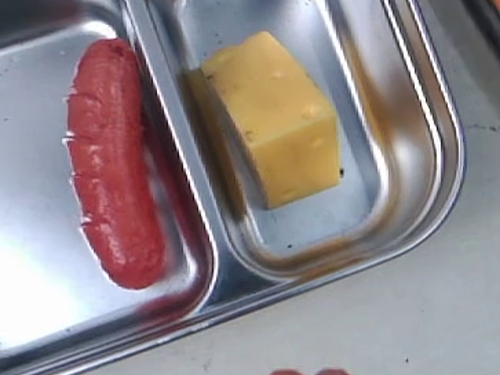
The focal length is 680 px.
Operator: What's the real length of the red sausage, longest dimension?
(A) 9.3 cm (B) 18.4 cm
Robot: A
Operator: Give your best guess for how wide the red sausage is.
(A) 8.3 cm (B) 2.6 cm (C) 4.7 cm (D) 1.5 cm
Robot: B
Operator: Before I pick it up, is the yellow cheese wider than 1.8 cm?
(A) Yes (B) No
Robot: A
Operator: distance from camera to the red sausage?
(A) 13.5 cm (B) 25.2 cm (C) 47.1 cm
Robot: B
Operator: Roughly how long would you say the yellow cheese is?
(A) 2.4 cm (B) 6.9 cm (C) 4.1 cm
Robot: B
